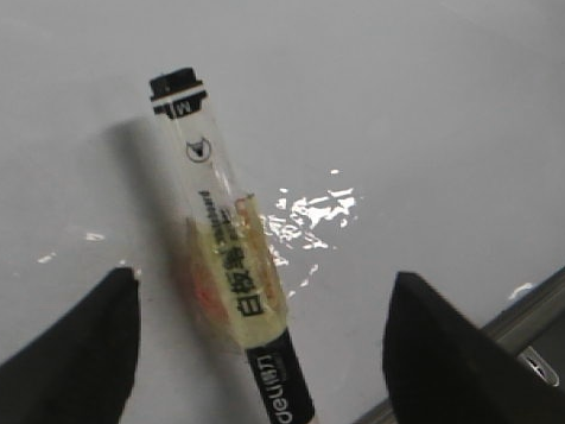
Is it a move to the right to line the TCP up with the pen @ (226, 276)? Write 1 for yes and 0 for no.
0
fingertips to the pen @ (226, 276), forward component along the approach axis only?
~3.7 centimeters
